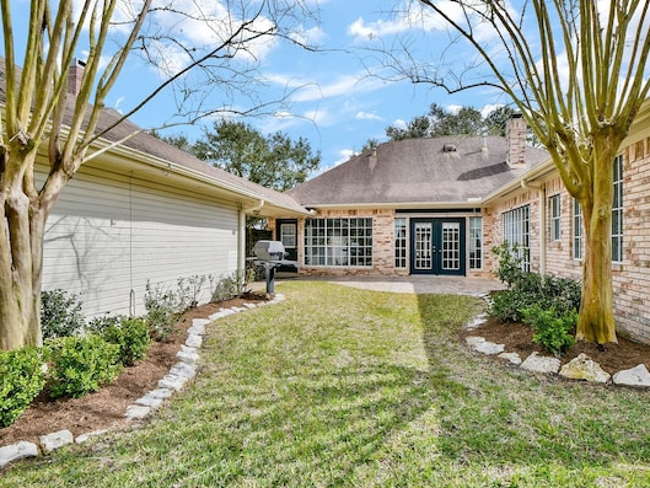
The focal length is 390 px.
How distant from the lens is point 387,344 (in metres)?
4.65

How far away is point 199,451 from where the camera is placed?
95.1 inches

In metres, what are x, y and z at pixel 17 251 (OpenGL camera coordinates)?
(-2.29, -0.05, -3.02)

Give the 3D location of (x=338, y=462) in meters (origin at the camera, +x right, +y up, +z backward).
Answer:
(0.08, -1.25, -2.25)

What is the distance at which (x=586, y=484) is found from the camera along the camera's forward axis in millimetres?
1959

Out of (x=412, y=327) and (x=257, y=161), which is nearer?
(x=412, y=327)

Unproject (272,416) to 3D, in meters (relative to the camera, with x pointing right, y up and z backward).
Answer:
(-0.38, -1.24, -2.86)

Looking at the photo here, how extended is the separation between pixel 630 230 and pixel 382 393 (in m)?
3.79

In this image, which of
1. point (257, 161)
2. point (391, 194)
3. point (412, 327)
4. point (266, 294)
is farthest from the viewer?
point (257, 161)

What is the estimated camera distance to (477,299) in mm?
7838

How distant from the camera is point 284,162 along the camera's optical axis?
22670mm

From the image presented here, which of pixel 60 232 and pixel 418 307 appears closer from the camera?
pixel 60 232

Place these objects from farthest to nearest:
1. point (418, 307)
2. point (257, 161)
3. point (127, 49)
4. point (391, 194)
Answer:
point (257, 161) → point (391, 194) → point (418, 307) → point (127, 49)

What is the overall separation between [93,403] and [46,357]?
48 centimetres

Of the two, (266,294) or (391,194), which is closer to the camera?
(266,294)

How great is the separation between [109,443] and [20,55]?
3.70 m

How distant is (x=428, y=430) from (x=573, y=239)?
18.1 feet

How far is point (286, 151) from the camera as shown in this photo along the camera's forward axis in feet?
74.6

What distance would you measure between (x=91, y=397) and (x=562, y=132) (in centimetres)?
484

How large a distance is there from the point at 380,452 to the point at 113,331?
2.67 metres

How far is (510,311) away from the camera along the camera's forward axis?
5.20 m

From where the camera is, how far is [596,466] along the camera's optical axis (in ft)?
6.93

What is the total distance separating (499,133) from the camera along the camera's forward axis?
68.9 ft
